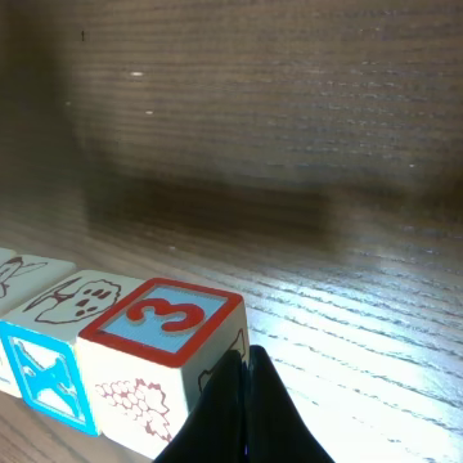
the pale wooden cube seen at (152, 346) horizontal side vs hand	left
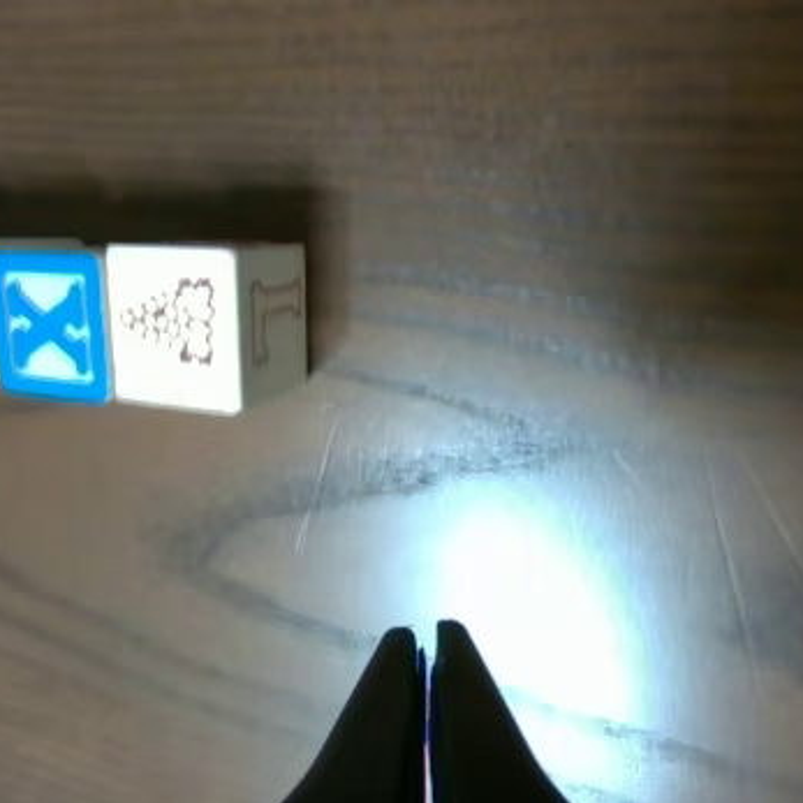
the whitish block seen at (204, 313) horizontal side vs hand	left
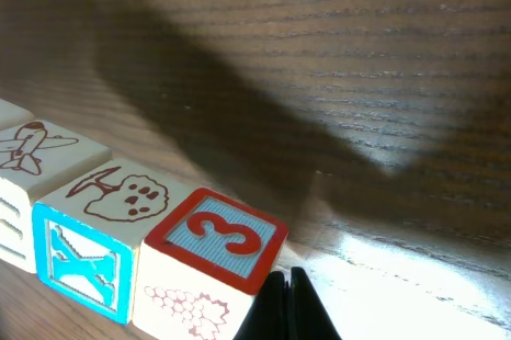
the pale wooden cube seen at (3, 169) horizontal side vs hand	left
